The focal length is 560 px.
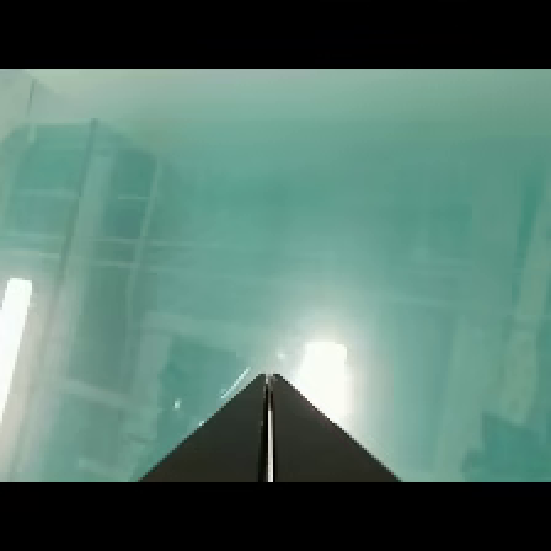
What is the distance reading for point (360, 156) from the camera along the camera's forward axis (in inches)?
16.94

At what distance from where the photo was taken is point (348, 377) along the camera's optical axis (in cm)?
40.4

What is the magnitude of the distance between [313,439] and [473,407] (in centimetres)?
28.2

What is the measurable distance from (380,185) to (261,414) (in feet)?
1.06

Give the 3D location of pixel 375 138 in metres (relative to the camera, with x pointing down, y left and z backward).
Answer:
(-0.127, -0.103, -0.428)

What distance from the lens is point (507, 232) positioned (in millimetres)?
374

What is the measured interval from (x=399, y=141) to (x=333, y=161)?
0.05 m

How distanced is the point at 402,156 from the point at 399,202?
3.6 centimetres

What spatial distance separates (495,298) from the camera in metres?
0.37

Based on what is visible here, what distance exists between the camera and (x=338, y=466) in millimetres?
111

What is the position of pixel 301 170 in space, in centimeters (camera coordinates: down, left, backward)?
(-10.8, -4.9, -44.9)

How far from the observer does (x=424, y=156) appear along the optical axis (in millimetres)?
409

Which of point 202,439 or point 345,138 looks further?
point 345,138

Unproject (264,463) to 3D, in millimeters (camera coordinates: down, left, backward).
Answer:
(32, -5, -115)

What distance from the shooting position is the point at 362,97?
0.44 metres

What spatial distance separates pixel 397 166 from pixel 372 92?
0.07 metres

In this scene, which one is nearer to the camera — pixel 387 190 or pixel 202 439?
pixel 202 439

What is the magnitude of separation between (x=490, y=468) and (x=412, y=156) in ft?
0.73

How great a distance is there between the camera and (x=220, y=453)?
114 mm

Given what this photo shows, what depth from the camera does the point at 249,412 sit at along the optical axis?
136 millimetres
